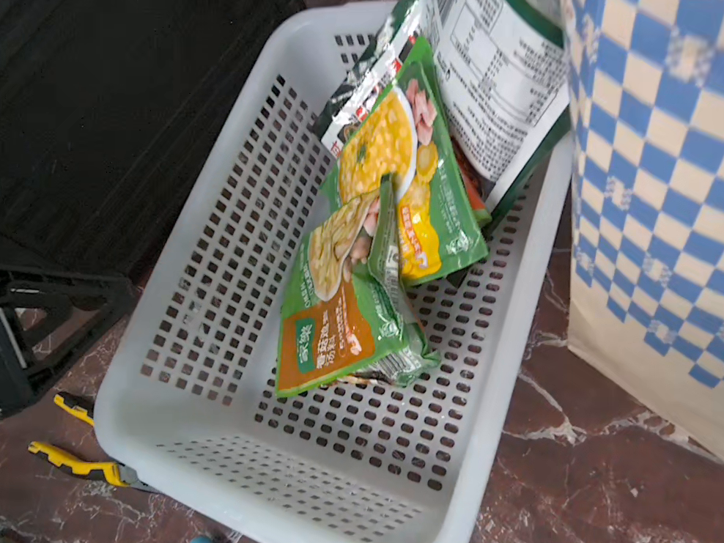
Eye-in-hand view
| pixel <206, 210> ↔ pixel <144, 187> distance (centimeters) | 14 |
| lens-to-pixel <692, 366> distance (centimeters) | 20 |
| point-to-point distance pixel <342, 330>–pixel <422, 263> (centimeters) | 7 |
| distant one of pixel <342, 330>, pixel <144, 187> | pixel <144, 187> |
